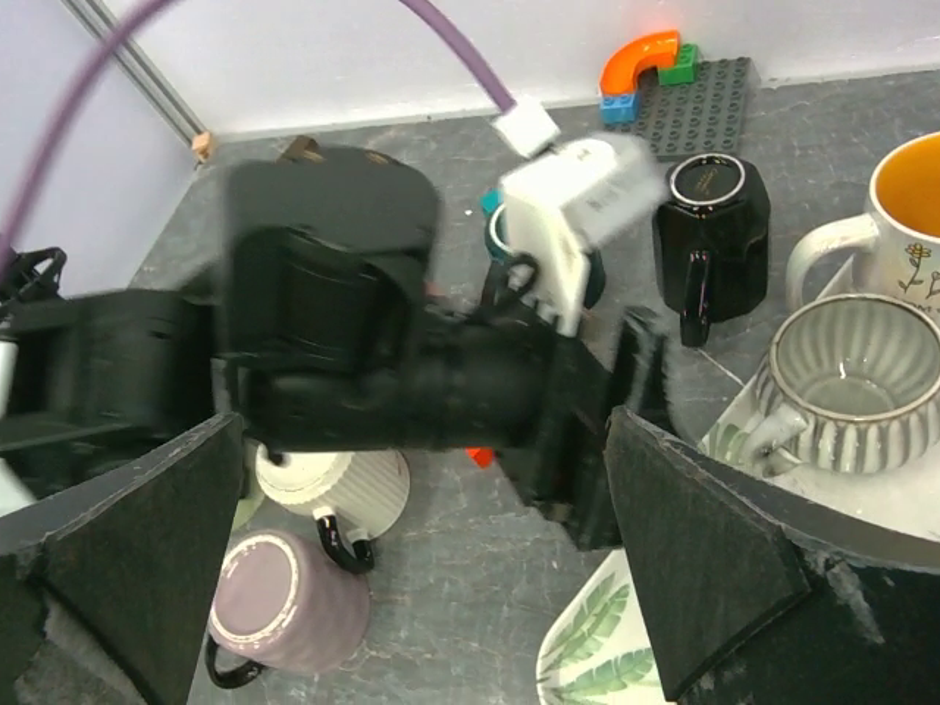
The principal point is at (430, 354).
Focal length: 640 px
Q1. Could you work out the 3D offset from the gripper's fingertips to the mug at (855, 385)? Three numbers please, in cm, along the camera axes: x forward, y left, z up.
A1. (26.9, -28.4, -0.4)

